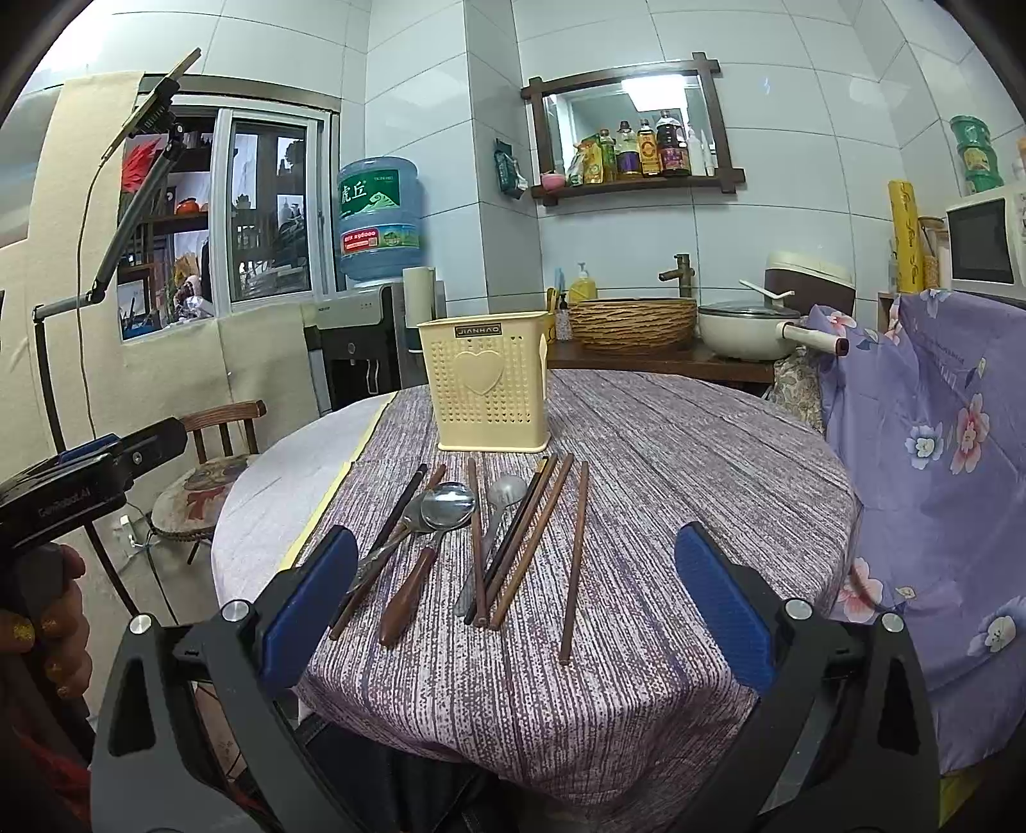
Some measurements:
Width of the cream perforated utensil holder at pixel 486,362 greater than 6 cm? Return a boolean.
true
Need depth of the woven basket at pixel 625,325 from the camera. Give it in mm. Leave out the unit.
951
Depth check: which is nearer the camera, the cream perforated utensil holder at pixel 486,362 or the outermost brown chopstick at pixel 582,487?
outermost brown chopstick
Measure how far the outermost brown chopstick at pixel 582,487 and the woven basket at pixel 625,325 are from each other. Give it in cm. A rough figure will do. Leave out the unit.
70
